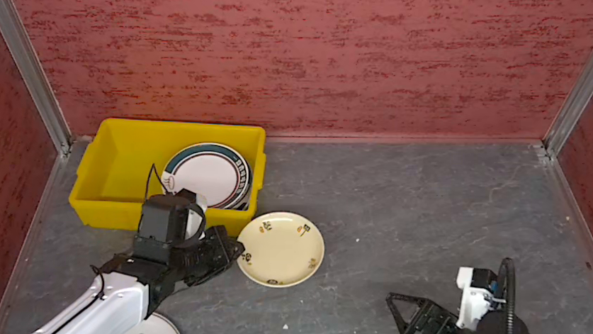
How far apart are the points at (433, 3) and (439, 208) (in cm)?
42.8
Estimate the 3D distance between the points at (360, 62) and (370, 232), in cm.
36.6
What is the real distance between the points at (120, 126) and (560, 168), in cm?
106.4
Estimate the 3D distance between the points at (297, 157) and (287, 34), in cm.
29.8
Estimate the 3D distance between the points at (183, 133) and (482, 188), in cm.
69.4
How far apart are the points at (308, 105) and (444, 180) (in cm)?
35.9
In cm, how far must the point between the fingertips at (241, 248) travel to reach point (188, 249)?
14.6
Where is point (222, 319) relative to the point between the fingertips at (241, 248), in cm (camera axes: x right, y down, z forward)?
-4.1, 13.8, 6.0
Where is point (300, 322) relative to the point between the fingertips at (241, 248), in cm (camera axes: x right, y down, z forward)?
10.4, 14.4, 6.1
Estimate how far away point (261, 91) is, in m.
1.168
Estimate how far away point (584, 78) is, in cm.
112.4
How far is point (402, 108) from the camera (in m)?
1.209
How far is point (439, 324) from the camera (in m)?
0.703
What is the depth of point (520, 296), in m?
0.990
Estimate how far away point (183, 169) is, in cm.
110.3
